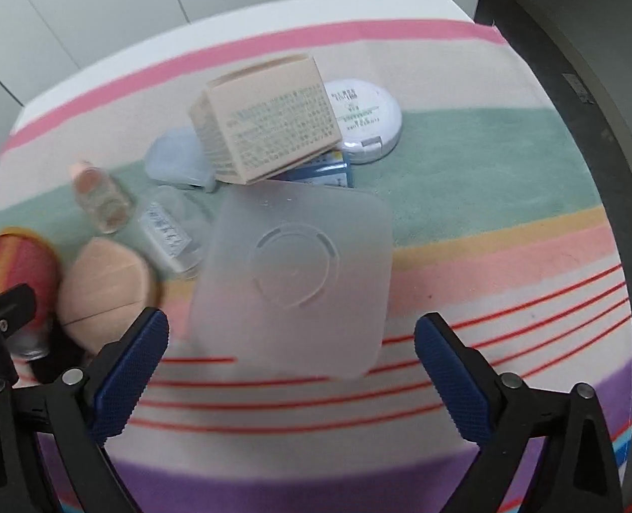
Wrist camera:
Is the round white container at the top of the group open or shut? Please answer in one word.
Shut
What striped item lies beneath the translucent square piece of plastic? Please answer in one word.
Cloth
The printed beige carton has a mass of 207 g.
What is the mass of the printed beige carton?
207 g
Which one is closer up, the frosted square lid at x=292, y=271 or the beige carton at x=270, y=125? Reply in plain English.
The frosted square lid at x=292, y=271 and the beige carton at x=270, y=125 differ in depth, and the closer of them is the beige carton.
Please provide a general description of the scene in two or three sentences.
Several small items, including a printed carton, a round white container, small clear bottles and a translucent square piece of plastic, are gathered on a surface covered with a multicoloured striped cloth. The two dark jaws of a gripper, with blue inner pads, extend into the view from the lower left and lower right.
Checking: how far is the frosted square lid at x=292, y=271 from the white round compact at x=365, y=118? Reply in plain English.
The distance from the frosted square lid at x=292, y=271 to the white round compact at x=365, y=118 is 3.6 in.
camera to the white round compact at x=365, y=118 distance pls
Reply in plain English.
In camera coordinates, the white round compact at x=365, y=118 has a depth of 6.2 in.
